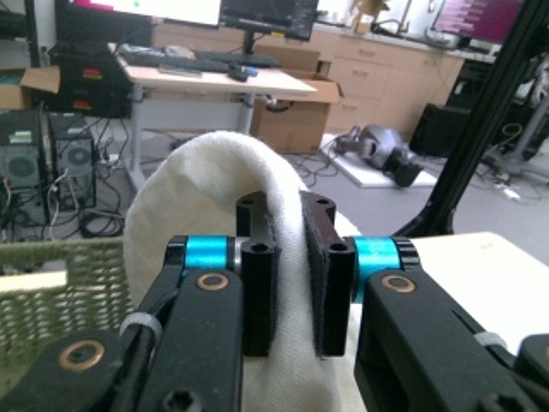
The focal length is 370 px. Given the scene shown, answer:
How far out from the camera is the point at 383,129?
271.2 centimetres

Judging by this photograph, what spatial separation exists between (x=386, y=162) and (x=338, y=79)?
79.0 cm

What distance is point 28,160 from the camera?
1290 mm

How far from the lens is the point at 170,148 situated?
2341 millimetres

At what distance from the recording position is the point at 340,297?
0.269ft

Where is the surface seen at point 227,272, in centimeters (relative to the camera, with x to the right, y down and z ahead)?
(-0.9, 1.3, 7.4)

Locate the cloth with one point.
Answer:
(225,198)

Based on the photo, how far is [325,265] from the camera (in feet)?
0.268

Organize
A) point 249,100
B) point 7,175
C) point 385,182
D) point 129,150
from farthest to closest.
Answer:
1. point 385,182
2. point 129,150
3. point 249,100
4. point 7,175

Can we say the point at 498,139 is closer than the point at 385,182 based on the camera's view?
No

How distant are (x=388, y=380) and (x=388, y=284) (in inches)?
0.69

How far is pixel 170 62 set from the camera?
146.9cm

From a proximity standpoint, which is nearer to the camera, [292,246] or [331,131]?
[292,246]

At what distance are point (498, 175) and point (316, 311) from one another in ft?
11.777

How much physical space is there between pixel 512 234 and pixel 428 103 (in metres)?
1.391

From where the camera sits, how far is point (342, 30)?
273.0 cm

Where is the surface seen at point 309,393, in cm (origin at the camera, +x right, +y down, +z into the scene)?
(0.8, 4.1, 8.2)

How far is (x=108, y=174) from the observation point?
6.250 ft
